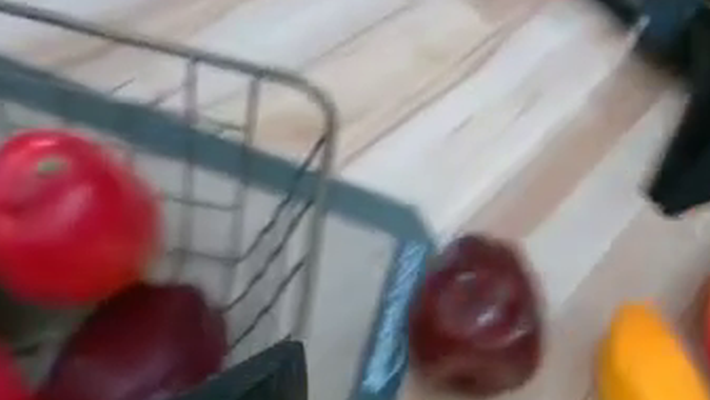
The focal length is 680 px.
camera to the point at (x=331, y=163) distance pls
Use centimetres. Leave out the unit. 42.1
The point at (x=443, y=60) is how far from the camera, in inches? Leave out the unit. 19.5
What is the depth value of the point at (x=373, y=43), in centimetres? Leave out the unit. 48.8
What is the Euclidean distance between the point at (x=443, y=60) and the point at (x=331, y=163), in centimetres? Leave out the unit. 13.2
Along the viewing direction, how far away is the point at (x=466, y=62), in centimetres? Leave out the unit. 50.0
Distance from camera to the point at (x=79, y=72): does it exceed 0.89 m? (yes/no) no
